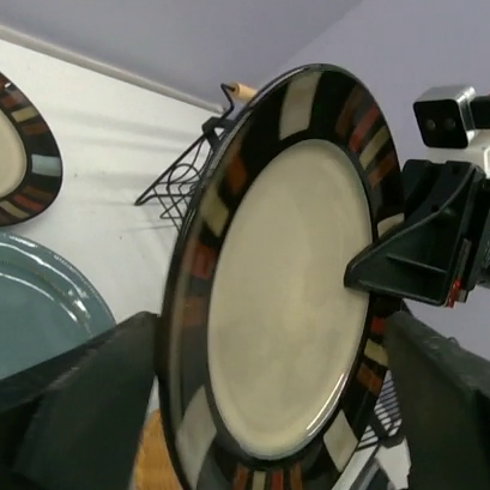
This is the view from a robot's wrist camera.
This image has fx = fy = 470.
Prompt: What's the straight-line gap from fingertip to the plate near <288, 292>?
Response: roughly 9.4 centimetres

